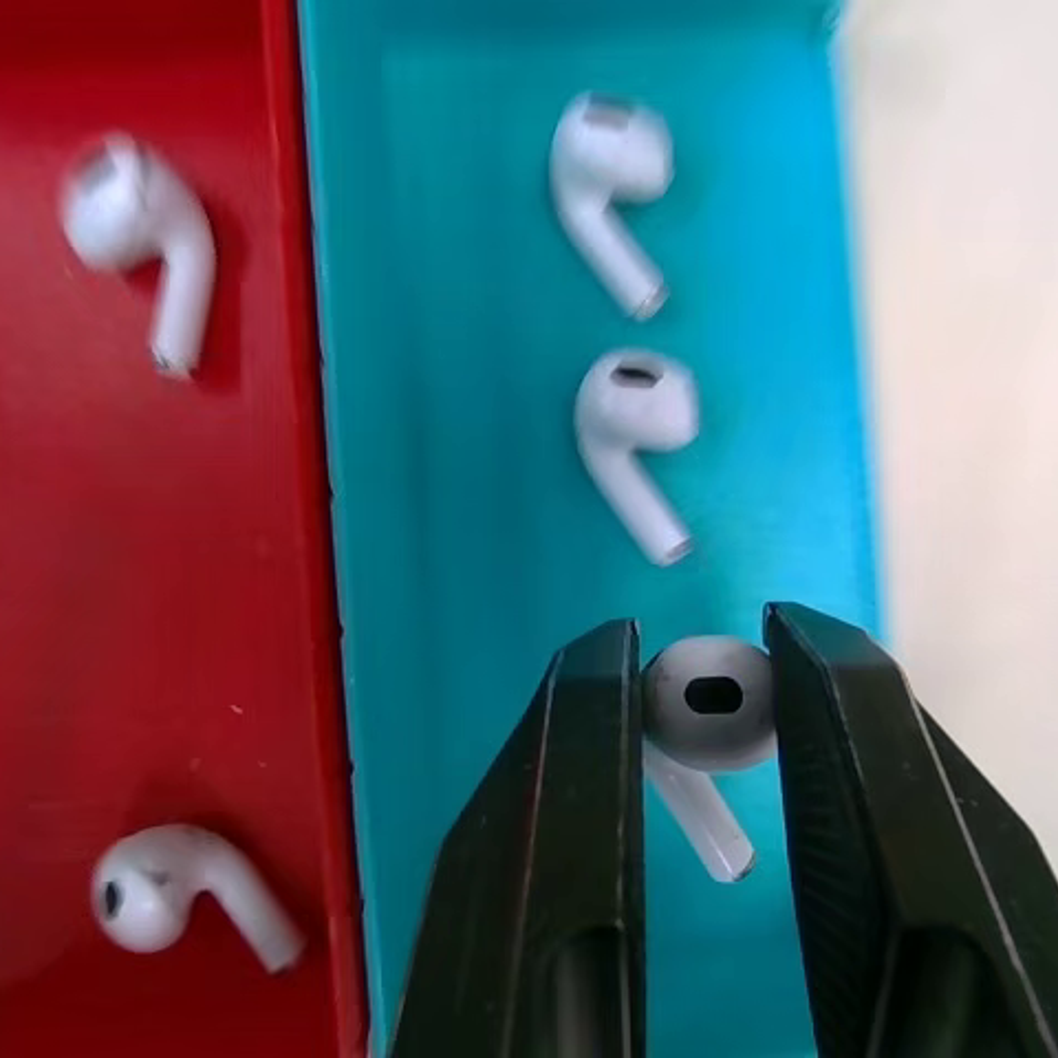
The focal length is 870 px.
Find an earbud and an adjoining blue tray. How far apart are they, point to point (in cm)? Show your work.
Earbud: pixel (126, 208), depth ~ 17.5 cm
Adjoining blue tray: pixel (483, 552), depth ~ 18.8 cm
Offset across the image ~ 10.0 cm
Depth offset = 18.8 - 17.5 = 1.3 cm
Distance = sqrt(offset across the image**2 + depth offset**2) = sqrt(10.0**2 + 1.3**2) = 10.1 cm
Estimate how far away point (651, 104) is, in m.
0.187
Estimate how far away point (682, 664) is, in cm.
9.7
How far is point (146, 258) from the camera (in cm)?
18.6
